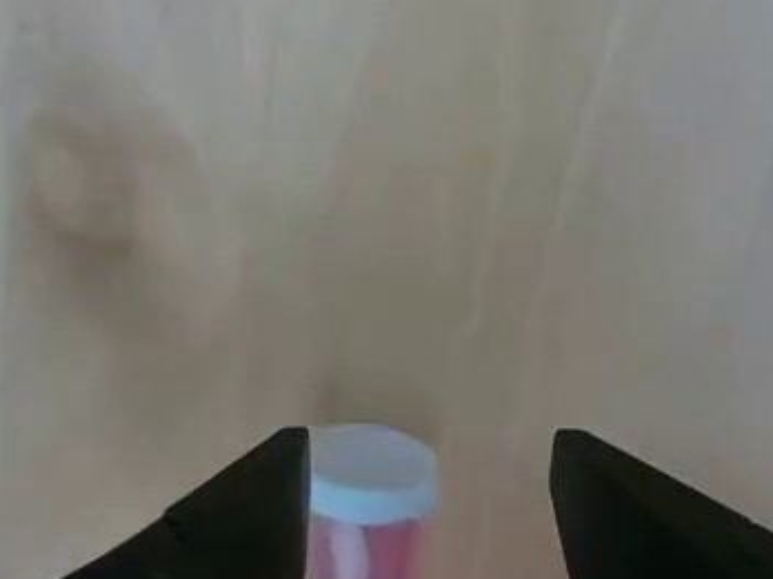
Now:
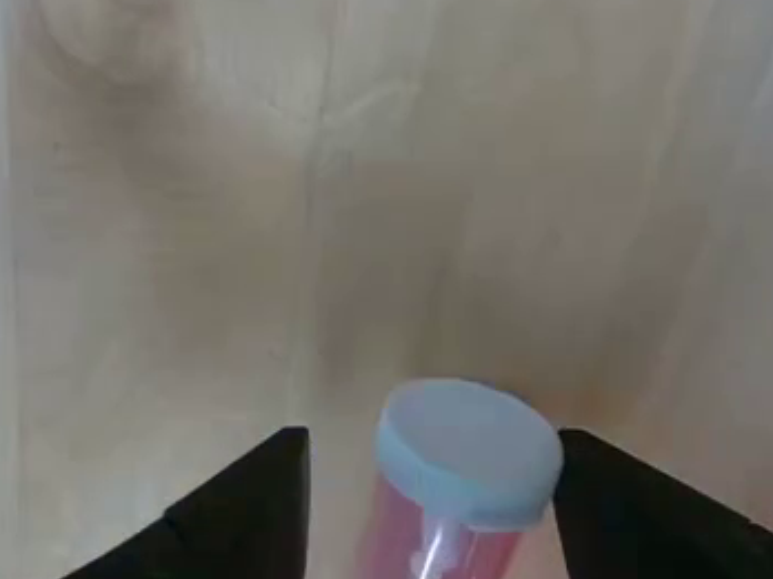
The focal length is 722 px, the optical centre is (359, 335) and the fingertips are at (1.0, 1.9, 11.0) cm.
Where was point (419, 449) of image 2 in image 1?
[343, 480]
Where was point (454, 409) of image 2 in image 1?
[361, 444]
